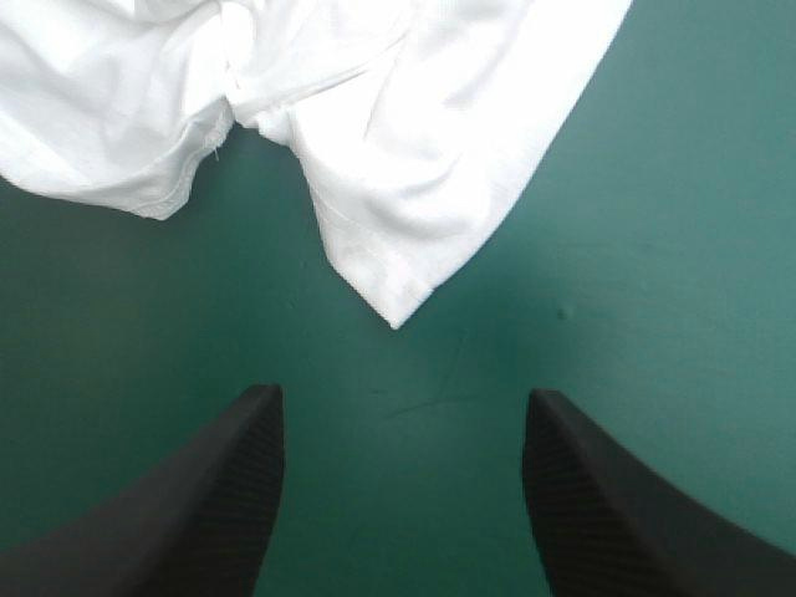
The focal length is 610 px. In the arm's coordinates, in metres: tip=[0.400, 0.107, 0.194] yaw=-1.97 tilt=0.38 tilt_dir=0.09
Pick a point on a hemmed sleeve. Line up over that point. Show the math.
Hemmed sleeve: at (418, 152)
Going straight down, the gripper lands at: (451, 348)
Offset right in the image ≈ -0.013 m
Offset up in the image ≈ 0.072 m
Image right, in the arm's axes = (cos(yaw), sin(yaw)) = (cos(-1.97), sin(-1.97)) = (-0.389, -0.921)
Image up, in the arm's axes = (-sin(yaw), cos(yaw)) = (0.921, -0.389)
Move = offset right × image right + offset up × image up = -0.013 × (-0.389, -0.921) + 0.072 × (0.921, -0.389) = (0.071, -0.016) m
New position = tip + move = (0.400, 0.107) + (0.071, -0.016) = (0.471, 0.091) m
Length of the move = √(0.071² + (-0.016)²) = 0.073 m
Lined up before moving (within 0.02 m)? 0.073 ≥ 0.02, so no
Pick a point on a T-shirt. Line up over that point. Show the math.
T-shirt: at (418, 111)
Going straight down, the gripper lands at: (451, 348)
Offset right in the image ≈ -0.013 m
Offset up in the image ≈ 0.087 m
Image right, in the arm's axes = (cos(yaw), sin(yaw)) = (cos(-1.97), sin(-1.97)) = (-0.389, -0.921)
Image up, in the arm's axes = (-sin(yaw), cos(yaw)) = (0.921, -0.389)
Move = offset right × image right + offset up × image up = -0.013 × (-0.389, -0.921) + 0.087 × (0.921, -0.389) = (0.085, -0.022) m
New position = tip + move = (0.400, 0.107) + (0.085, -0.022) = (0.485, 0.085) m
Length of the move = √(0.085² + (-0.022)²) = 0.088 m
Lined up before moving (within 0.02 m)? 0.088 ≥ 0.02, so no
